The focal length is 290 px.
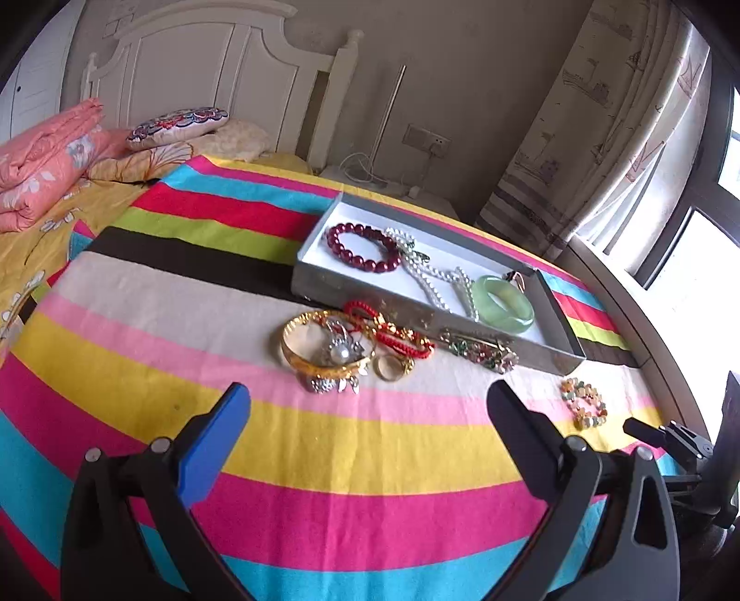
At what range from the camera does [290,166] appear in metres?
0.85

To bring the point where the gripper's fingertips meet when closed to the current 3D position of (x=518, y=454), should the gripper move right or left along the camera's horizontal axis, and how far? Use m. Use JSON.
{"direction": "right", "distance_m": 0.052}

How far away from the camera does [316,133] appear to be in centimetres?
89.9

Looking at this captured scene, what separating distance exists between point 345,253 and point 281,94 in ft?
3.15

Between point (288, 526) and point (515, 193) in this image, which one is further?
point (515, 193)

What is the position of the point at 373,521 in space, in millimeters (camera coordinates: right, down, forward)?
(2, 109, 113)

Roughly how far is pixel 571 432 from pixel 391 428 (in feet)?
0.58

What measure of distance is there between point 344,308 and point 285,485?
0.13m

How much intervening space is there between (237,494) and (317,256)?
202 mm

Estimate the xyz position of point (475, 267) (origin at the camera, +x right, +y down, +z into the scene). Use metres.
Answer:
(0.138, -0.048, 0.348)

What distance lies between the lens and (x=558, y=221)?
61.3 cm

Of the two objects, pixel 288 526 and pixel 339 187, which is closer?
pixel 288 526

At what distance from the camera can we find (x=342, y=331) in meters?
0.20

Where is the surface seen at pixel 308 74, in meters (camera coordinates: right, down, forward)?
(-0.216, -0.827, 0.755)

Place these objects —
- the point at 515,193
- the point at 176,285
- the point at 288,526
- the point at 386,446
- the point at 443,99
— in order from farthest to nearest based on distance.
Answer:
the point at 443,99 → the point at 515,193 → the point at 176,285 → the point at 386,446 → the point at 288,526

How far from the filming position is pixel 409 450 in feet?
0.49

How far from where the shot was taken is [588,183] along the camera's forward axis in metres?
0.50

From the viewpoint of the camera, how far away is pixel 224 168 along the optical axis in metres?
0.36

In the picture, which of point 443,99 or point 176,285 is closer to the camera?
point 176,285

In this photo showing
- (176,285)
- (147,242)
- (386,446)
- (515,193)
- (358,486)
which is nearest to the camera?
(358,486)

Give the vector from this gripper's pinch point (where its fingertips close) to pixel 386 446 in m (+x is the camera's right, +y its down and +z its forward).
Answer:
(0.011, 0.046, 0.017)

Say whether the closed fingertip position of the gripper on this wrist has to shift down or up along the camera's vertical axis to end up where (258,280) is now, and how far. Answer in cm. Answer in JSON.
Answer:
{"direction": "up", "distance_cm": 5.4}

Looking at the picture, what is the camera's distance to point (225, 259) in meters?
0.22

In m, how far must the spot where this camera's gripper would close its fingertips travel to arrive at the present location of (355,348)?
0.05

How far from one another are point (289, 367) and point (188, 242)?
0.16m

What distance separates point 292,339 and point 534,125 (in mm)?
988

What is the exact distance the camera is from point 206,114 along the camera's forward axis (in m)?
0.65
